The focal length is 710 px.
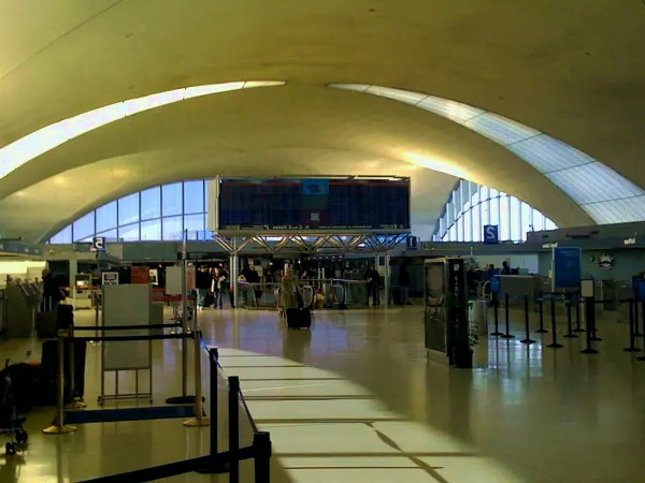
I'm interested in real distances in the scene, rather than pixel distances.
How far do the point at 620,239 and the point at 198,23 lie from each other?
1440cm

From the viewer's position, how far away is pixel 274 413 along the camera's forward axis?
7517mm

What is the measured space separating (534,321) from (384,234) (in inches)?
287

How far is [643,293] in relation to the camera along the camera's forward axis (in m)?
19.4

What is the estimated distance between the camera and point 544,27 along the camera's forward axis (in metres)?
20.3

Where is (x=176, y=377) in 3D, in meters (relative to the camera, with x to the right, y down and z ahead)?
(-2.10, 1.96, 10.33)

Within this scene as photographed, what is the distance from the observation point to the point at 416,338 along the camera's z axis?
15304 millimetres

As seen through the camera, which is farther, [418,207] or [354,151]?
[418,207]

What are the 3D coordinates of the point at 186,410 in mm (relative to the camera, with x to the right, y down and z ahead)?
(-1476, 1839, 7764)

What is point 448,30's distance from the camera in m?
21.3

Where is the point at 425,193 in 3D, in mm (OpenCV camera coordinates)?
(7934, -3695, 54906)

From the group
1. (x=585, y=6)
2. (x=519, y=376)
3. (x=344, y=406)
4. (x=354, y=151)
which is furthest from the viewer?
(x=354, y=151)

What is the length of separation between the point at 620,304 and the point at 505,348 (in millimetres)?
10729

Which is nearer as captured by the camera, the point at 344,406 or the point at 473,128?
the point at 344,406

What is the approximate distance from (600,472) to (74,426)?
190 inches

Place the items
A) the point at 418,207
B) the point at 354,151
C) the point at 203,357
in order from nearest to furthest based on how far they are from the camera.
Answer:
the point at 203,357 < the point at 354,151 < the point at 418,207

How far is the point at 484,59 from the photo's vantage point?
23.8 metres

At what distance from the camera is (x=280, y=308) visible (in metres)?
24.1

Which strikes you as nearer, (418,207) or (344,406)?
(344,406)

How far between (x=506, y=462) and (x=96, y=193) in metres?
50.2

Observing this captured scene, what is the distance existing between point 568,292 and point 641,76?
9.49m

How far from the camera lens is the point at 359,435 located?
21.4 feet

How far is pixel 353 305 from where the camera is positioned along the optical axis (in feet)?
91.7
